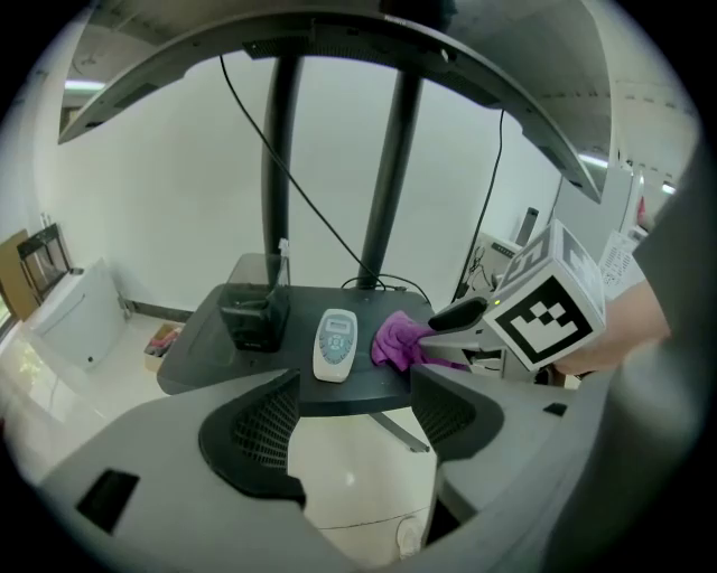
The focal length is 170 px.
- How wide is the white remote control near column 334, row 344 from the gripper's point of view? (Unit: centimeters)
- 5.5 centimeters or so.
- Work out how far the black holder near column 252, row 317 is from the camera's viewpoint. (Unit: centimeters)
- 18.1 centimeters.
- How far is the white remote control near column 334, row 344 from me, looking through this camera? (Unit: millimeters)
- I'd estimate 220 millimeters.
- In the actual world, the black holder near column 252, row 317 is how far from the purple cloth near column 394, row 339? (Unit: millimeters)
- Somewhere around 191 millimeters.
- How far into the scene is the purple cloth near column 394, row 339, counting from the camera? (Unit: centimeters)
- Somewhere near 23.4 centimeters.
